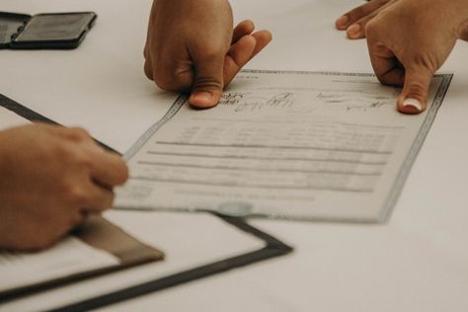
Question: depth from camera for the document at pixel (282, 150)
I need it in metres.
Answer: 0.853

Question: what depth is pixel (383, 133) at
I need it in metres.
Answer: 0.875

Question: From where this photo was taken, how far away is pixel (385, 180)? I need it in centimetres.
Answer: 81.9

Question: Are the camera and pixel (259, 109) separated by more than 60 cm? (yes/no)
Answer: Yes.

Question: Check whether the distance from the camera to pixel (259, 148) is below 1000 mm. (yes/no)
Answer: Yes.

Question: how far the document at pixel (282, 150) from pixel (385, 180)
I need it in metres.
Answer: 0.074

